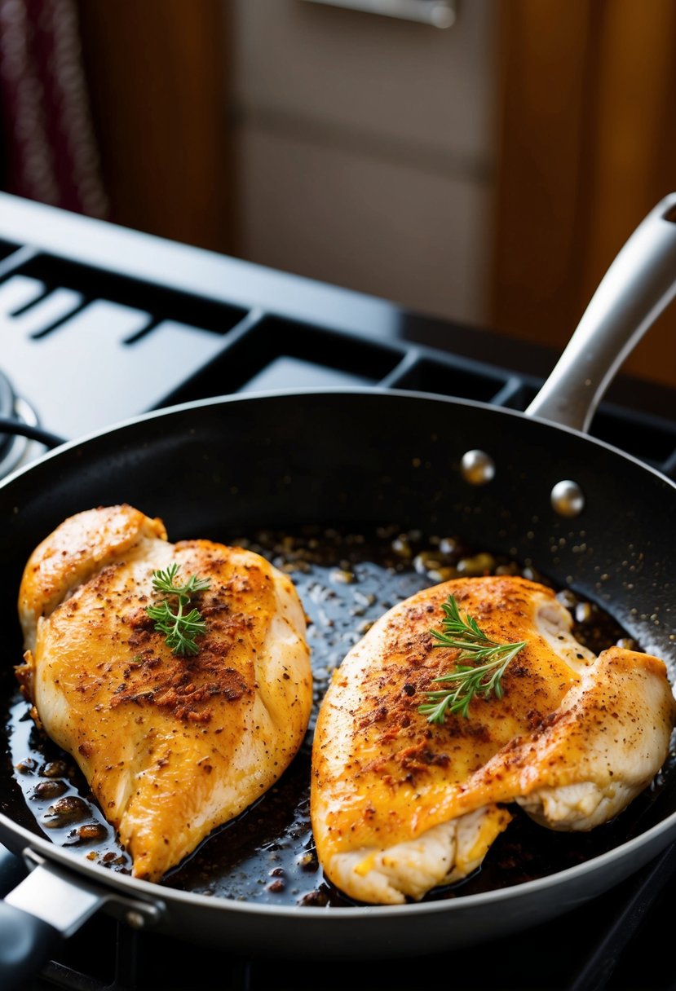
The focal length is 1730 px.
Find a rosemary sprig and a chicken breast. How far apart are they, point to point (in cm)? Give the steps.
Rosemary sprig: at (467, 673), depth ≈ 65.1 cm
Chicken breast: at (156, 693), depth ≈ 65.9 cm
Gap in the image plane ≈ 11.8 cm
Depth gap = 65.9 - 65.1 = 0.8 cm
Total distance = √(gap in the image plane² + depth gap²) = √(11.8² + 0.8²) = 11.8 cm
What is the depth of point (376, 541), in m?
0.818
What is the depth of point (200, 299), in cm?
94.9
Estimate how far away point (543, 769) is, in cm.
61.9
